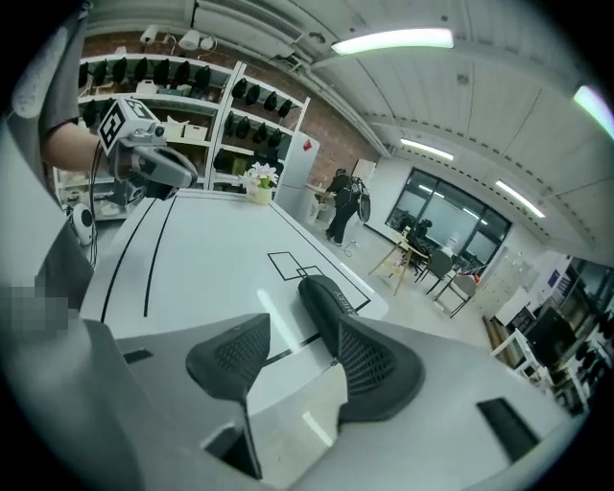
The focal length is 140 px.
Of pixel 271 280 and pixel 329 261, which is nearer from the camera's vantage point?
pixel 271 280

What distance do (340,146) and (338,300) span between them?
3.857 metres

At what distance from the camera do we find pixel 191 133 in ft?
3.548

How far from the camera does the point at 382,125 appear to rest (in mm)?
2534

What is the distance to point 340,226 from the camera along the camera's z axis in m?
2.536

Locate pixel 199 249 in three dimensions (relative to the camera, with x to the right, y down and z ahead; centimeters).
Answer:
(-24.4, 1.5, 28.6)

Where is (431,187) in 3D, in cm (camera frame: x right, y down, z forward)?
(385.1, -172.4, 351.9)

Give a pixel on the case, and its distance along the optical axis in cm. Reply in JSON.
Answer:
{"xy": [326, 299], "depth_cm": 22.3}

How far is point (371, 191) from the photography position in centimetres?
475.5

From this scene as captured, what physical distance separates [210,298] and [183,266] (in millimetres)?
98

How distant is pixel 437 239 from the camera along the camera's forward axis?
351.4cm

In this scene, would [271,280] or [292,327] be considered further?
[271,280]

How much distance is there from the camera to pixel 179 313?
0.532ft

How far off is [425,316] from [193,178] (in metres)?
2.658

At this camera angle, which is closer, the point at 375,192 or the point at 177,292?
the point at 177,292

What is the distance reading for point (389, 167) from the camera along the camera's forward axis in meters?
4.190

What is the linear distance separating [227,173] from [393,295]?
295.6 cm

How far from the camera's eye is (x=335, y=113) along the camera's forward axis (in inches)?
99.63
